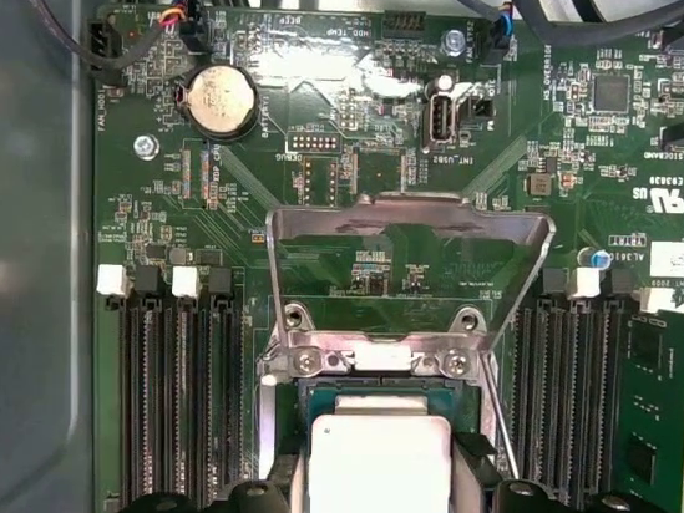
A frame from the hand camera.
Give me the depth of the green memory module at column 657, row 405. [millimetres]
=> 139
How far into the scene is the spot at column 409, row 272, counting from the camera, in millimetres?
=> 159
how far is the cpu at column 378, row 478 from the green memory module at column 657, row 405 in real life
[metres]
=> 0.084
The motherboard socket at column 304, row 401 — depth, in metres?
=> 0.155
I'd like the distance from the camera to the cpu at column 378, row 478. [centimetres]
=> 14.9
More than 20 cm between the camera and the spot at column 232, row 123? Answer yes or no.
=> No
